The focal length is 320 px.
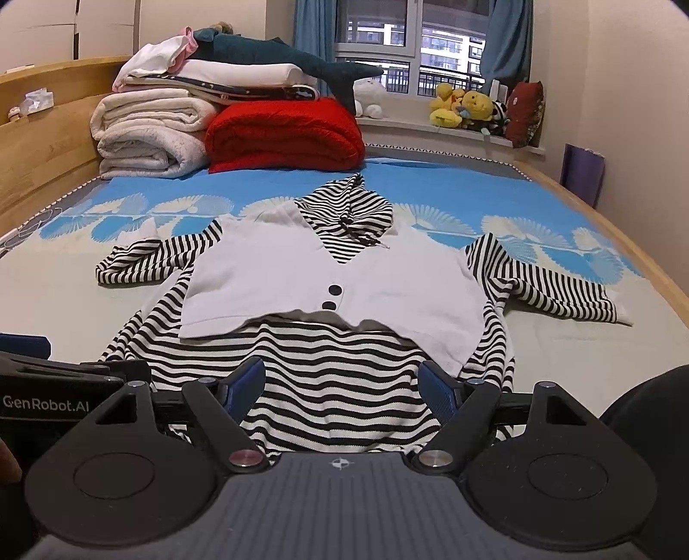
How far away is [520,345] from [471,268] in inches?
7.05

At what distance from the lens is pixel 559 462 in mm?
48

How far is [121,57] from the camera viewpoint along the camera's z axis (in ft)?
3.260

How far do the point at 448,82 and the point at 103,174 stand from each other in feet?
7.427

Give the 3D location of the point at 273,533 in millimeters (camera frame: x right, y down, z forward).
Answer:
(-10, 37, 39)

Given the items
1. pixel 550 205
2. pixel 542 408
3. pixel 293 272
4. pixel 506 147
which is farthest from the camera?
pixel 506 147

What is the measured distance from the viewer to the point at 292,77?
98.7 cm

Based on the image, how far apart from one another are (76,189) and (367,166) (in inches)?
48.40

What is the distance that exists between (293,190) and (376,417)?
761 millimetres

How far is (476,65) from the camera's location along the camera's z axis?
1809 millimetres

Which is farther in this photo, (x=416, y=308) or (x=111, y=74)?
(x=111, y=74)

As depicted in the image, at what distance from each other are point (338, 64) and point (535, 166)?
1.112 m

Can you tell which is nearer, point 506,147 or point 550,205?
point 550,205

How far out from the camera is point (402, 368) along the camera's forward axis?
33.5 centimetres

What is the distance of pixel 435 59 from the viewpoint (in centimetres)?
185.8

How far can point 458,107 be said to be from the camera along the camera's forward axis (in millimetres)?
1394

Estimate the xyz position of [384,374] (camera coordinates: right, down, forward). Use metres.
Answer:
(0.046, 0.089, 0.331)

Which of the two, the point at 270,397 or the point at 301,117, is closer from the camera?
the point at 270,397

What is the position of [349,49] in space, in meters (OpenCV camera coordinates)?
(0.061, -1.744, 1.874)

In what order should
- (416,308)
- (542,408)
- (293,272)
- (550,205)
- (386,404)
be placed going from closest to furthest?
(542,408) → (386,404) → (416,308) → (293,272) → (550,205)

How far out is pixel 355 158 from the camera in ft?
3.468

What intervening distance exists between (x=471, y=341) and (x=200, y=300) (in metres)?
0.385

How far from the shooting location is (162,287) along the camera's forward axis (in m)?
0.458
